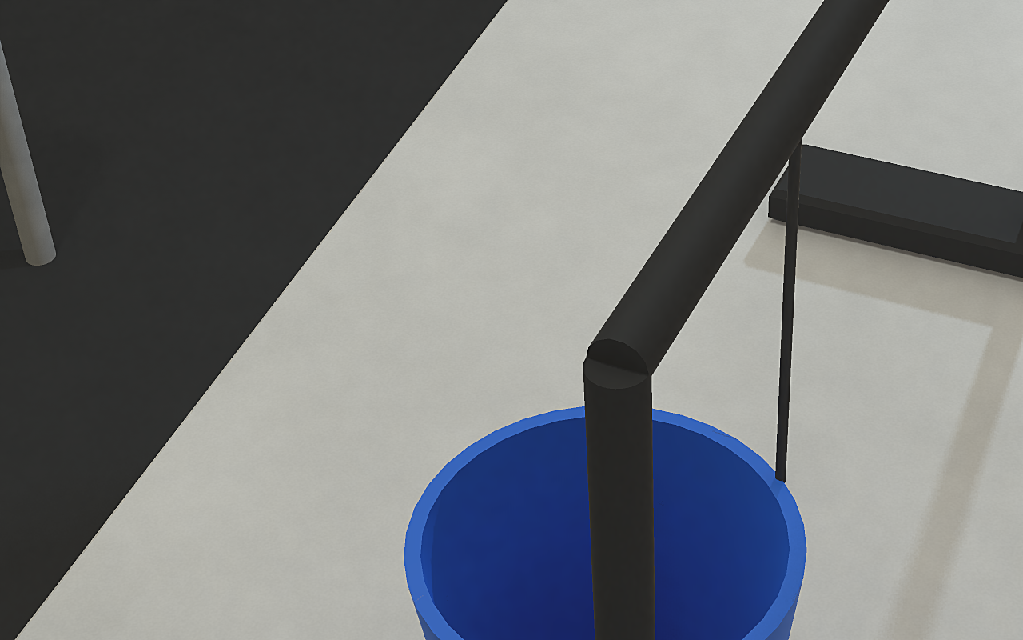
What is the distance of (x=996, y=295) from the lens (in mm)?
575

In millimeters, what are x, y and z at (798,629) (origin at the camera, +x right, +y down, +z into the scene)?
(71, 77, 481)

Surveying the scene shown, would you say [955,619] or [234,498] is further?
[234,498]

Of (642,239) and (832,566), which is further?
(642,239)

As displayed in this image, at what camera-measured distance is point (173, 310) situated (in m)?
1.723

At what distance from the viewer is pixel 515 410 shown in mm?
548

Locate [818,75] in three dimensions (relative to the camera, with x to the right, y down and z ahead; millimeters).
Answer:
(47, -38, 298)

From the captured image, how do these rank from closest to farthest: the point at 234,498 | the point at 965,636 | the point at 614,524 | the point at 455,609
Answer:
the point at 614,524 < the point at 455,609 < the point at 965,636 < the point at 234,498

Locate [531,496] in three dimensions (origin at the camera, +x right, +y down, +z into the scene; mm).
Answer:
(4, 34, 377)

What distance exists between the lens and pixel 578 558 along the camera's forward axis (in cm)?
38.9

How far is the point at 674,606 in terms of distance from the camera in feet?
1.282

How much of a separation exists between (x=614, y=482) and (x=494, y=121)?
0.409 meters

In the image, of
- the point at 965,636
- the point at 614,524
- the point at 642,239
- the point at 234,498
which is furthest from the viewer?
the point at 642,239

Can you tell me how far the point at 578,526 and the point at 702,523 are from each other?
2.5cm

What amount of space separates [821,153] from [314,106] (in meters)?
1.389

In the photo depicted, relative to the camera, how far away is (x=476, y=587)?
0.375 m

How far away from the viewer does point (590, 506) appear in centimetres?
26.9

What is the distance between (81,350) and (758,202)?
1.466 metres

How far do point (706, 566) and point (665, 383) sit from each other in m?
0.176

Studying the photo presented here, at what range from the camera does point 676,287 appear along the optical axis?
26.0 centimetres

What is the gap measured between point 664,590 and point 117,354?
1.343 m

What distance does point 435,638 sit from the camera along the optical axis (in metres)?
0.332
